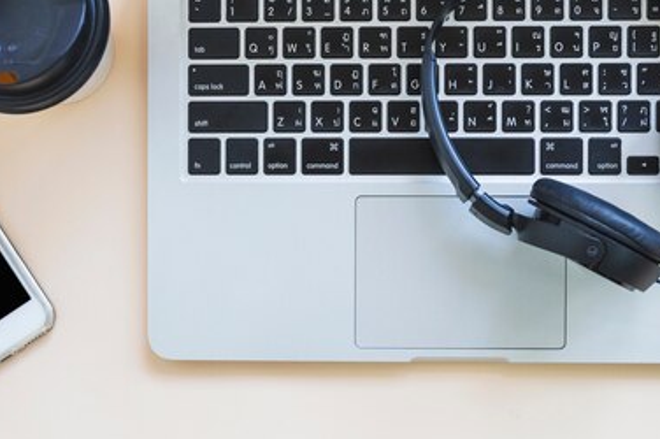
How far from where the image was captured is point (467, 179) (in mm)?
515

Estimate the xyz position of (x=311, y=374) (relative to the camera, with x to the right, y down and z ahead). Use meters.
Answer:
(-0.01, 0.10, 0.57)

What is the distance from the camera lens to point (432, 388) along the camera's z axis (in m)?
0.57

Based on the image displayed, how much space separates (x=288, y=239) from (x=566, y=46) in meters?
0.22

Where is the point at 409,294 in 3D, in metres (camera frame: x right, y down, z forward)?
(0.05, 0.05, 0.55)

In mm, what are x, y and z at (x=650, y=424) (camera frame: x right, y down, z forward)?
(212, 136, 574)

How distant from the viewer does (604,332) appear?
56 cm

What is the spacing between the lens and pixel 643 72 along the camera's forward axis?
0.56 m

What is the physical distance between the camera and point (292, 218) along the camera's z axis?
1.81 feet

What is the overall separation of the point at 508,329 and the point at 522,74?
0.16m

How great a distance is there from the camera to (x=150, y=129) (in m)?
0.55

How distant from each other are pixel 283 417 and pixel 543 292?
19cm

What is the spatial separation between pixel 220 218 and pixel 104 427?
0.16 metres

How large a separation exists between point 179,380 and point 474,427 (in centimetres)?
20

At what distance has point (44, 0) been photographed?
0.51 m

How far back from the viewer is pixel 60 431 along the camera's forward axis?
566 mm

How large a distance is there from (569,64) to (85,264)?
1.13ft

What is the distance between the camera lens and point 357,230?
553 mm
